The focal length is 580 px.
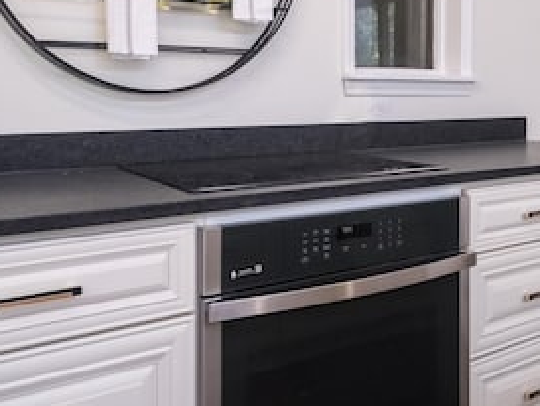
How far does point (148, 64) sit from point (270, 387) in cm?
91

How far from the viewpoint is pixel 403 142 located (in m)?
2.22

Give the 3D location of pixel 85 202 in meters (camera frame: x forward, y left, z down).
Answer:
(1.10, 0.36, 0.00)

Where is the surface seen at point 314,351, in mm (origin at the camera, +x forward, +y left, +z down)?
(1410, -87, 328)

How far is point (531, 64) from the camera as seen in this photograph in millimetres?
2679

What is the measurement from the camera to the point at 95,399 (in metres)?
1.11

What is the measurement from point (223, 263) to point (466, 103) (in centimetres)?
162

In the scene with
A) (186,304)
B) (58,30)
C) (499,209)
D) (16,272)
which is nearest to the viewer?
(16,272)

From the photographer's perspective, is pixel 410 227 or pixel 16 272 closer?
pixel 16 272

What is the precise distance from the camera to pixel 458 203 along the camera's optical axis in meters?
1.64

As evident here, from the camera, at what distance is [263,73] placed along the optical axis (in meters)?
1.87

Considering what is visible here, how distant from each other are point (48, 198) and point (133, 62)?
0.60 m

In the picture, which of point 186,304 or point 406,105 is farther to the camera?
point 406,105

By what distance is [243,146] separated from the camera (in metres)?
1.83

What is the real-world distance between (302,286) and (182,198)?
360 millimetres

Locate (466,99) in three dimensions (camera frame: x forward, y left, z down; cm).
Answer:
(247, -77, -44)

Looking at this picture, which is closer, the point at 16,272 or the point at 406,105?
the point at 16,272

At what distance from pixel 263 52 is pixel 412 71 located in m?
0.69

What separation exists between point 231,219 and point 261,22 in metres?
0.82

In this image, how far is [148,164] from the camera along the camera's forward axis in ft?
5.32

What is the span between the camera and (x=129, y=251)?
3.64 feet

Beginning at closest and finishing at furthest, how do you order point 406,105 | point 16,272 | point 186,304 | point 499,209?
point 16,272, point 186,304, point 499,209, point 406,105

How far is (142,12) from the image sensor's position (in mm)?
1504
